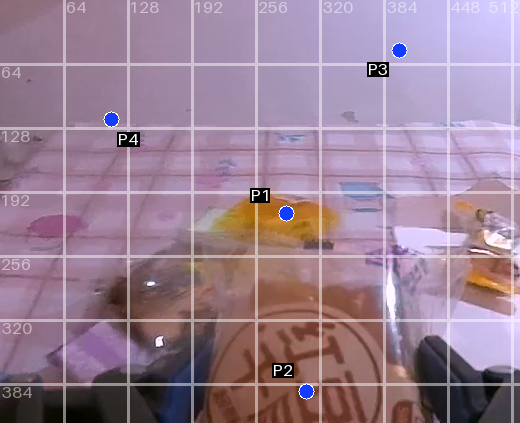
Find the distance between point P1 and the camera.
Approximately 430mm
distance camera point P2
Approximately 99mm
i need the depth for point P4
Approximately 1175mm
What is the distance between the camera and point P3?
Approximately 1101mm
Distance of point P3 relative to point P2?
Approximately 1129mm
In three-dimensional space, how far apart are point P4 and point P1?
Approximately 869mm
